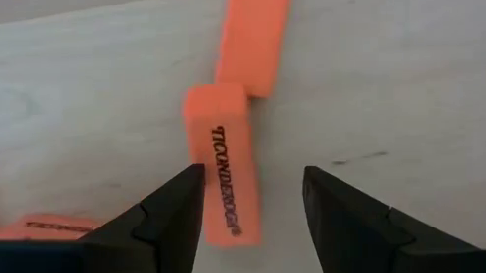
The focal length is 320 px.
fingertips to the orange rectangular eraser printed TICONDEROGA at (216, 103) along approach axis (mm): 6
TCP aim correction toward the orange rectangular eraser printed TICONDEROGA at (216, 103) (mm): left: 12, then up: 25
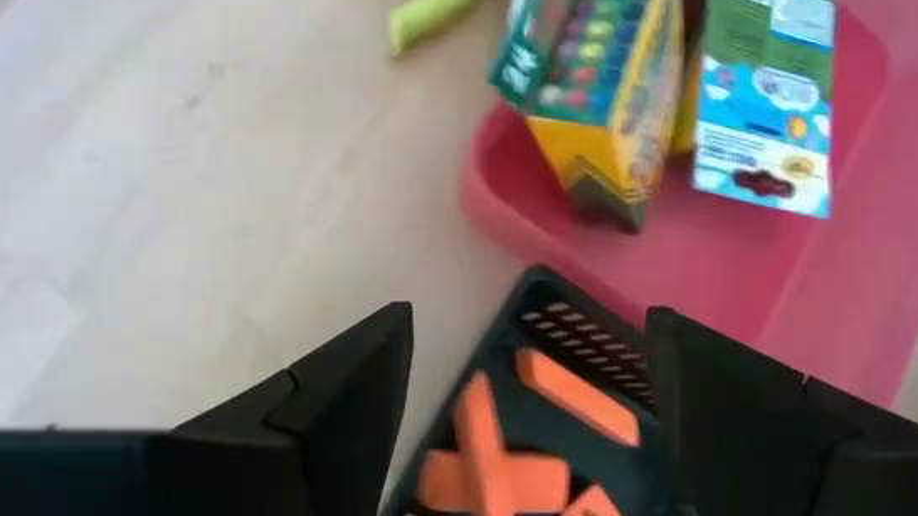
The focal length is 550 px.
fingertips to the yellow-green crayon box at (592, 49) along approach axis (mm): 82
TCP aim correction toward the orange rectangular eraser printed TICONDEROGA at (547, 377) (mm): right: 19, then down: 78
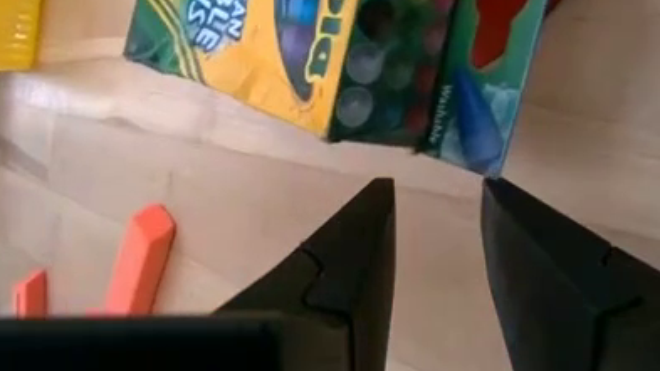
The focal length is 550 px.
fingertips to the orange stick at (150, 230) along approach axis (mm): 104
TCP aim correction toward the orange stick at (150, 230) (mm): left: 114, then down: 75
